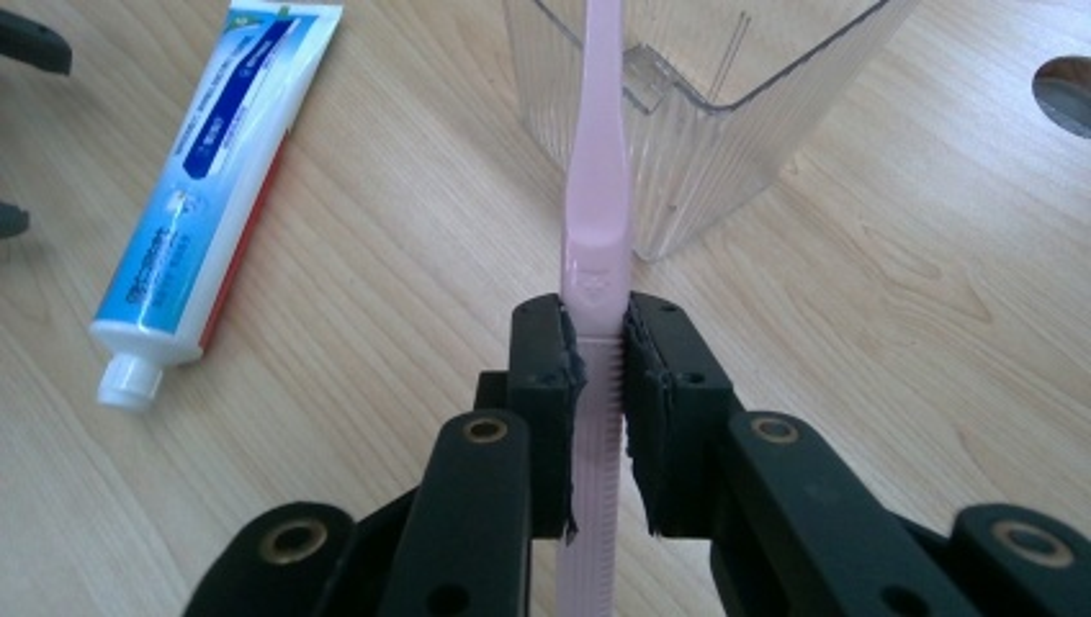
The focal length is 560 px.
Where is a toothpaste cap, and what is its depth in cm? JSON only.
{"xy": [127, 389], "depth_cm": 20.0}
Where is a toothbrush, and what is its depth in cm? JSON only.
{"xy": [595, 250], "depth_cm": 9.8}
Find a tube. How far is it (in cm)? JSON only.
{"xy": [153, 325], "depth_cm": 20.1}
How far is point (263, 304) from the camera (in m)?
0.239
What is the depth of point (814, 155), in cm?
25.7
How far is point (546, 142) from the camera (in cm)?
25.1
